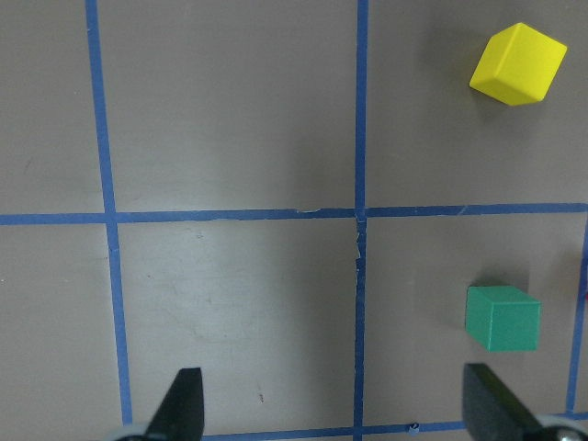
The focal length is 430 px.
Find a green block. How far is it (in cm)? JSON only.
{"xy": [503, 316], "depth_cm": 39.7}
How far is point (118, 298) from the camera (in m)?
0.421
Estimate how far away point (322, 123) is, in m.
0.405
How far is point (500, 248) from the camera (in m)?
0.439
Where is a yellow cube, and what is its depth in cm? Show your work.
Position in the image: (521, 59)
Opposite edges: (485, 49), (551, 81)
Span in pixels = √((551 - 485)² + (81 - 49)²) = 73 px
Actual span ≈ 6.5 cm
Distance = focal length · actual span / span in pixels = 430 · 6.5 / 73 = 38.3 cm
